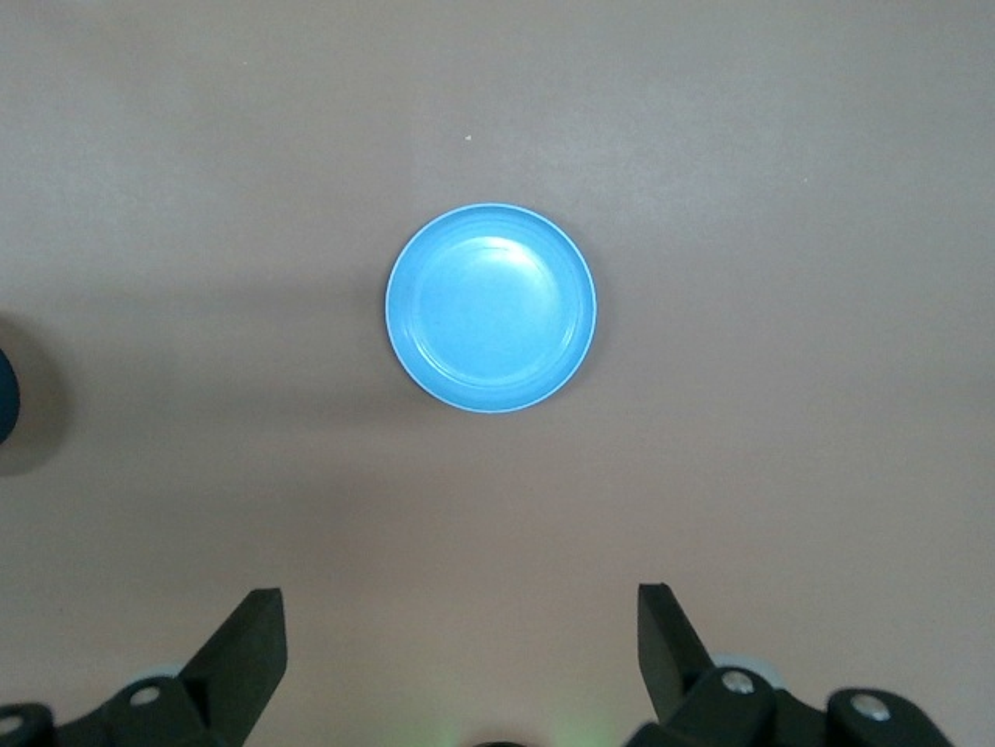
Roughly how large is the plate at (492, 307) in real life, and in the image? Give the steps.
Physical span ≈ 19.7 cm
Edge pixels: (386, 308), (596, 308)
Span in the image = 596 - 386 = 210 px
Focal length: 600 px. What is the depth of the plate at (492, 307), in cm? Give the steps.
Depth = focal length × physical span / span in the image = 600 × 19.7 / 210 = 56.3 cm
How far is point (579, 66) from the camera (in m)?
0.529
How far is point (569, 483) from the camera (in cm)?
63.0
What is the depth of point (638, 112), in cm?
53.8
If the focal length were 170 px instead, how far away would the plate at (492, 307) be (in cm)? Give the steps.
Depth = focal length × physical span / span in the image = 170 × 19.7 / 210 = 15.9 cm
